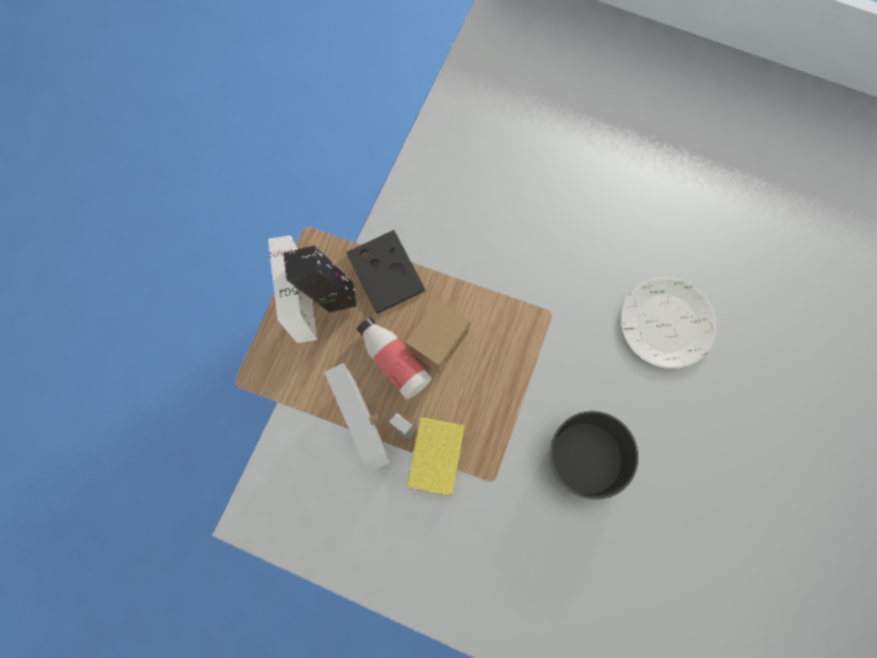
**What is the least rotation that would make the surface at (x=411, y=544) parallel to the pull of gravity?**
90°

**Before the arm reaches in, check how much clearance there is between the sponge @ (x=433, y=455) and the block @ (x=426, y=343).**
7.6 cm

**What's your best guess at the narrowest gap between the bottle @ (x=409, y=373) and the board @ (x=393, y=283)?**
1.7 cm

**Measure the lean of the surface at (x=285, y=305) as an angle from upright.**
90°

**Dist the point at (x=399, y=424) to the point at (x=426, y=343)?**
13.0 cm

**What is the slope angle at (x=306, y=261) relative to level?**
10°

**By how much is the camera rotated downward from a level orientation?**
75°

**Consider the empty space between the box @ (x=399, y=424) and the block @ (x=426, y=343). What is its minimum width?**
9.4 cm

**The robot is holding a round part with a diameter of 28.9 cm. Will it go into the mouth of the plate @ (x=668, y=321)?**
no

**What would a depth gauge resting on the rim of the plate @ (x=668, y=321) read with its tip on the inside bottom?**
0.9 cm

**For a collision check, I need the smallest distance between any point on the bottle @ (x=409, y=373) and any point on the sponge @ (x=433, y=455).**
3.6 cm

